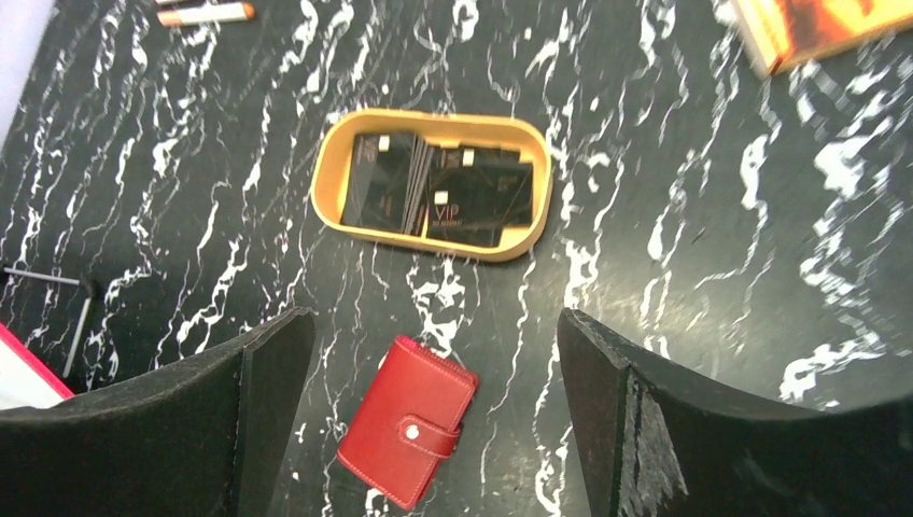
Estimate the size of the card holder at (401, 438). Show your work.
True size ≈ 10.8 cm
Edge pixels: (375, 487), (443, 358)
Size in the image = √((443 − 375)² + (487 − 358)²) = 146 px
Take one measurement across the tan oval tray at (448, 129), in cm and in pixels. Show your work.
True size ≈ 10.9 cm
Edge pixels: (421, 249), (444, 115)
Size in the image = √((444 − 421)² + (249 − 115)²) = 136 px
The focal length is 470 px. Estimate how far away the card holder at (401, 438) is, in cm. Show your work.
Depth = focal length × true size ÷ size in the image = 470 × 10.8 ÷ 146 = 34.8 cm
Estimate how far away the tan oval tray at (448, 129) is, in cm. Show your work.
Depth = focal length × true size ÷ size in the image = 470 × 10.9 ÷ 136 = 37.7 cm
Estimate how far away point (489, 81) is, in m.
0.404
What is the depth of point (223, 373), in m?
0.091
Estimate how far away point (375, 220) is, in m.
0.381
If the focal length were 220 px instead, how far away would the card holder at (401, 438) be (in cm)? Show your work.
Depth = focal length × true size ÷ size in the image = 220 × 10.8 ÷ 146 = 16.3 cm
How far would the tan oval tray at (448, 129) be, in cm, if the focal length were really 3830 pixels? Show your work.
Depth = focal length × true size ÷ size in the image = 3830 × 10.9 ÷ 136 = 307.0 cm
